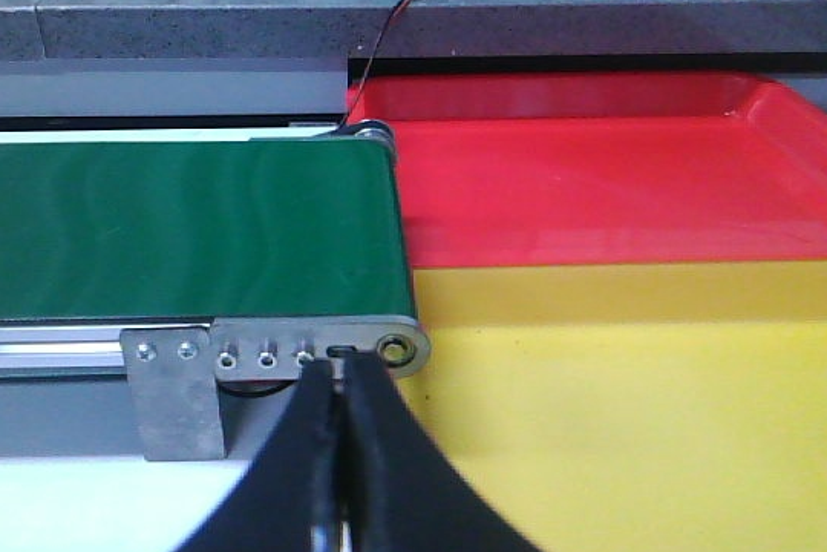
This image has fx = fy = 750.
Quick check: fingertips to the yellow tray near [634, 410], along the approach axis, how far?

0.182 m

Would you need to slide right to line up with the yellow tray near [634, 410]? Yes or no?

yes

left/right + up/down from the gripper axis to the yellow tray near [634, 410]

0.126 m right, 0.127 m down

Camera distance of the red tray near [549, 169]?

0.520 m

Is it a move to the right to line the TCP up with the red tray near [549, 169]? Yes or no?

yes

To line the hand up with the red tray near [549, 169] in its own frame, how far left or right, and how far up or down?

0.141 m right, 0.086 m down

